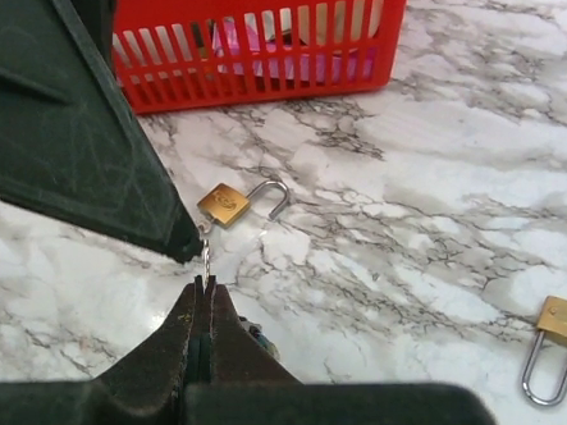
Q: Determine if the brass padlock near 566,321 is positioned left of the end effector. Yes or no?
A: no
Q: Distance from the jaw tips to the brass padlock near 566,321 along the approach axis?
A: 0.078 metres
